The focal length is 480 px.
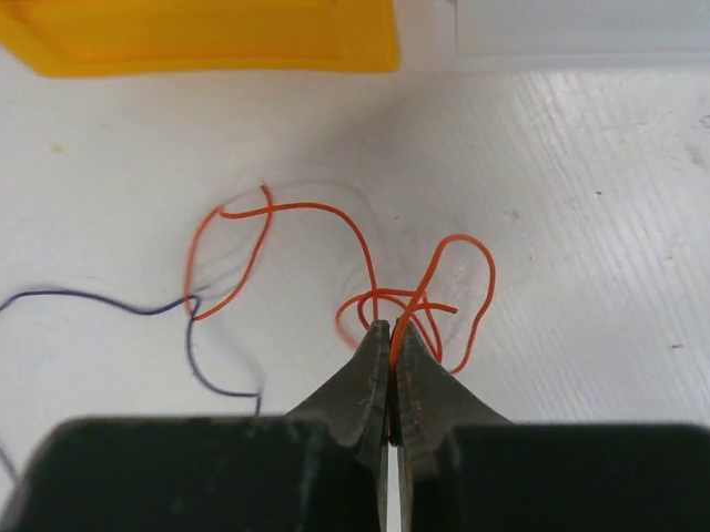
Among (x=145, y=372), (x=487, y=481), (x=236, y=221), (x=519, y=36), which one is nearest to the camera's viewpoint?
(x=487, y=481)

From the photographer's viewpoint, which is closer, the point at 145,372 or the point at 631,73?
the point at 631,73

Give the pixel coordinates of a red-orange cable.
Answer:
(311, 206)

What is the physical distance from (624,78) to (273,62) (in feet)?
0.373

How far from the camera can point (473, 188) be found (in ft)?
0.576

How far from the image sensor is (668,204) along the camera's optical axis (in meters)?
0.161

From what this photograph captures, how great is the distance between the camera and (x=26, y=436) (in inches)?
11.20

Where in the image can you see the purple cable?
(94, 296)

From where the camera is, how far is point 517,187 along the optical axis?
0.172 m

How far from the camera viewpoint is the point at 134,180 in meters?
0.209

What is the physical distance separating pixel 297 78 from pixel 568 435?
170 millimetres

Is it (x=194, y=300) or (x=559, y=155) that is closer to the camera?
(x=559, y=155)

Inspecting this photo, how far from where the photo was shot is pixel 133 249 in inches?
8.71

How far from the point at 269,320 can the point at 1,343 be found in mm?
151

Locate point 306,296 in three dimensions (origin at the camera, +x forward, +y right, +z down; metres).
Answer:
(0.209, -0.020, 0.013)

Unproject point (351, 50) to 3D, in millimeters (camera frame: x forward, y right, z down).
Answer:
(138, -1, -62)

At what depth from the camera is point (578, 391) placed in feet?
0.638

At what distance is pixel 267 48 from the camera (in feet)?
0.470

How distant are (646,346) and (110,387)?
0.834 feet
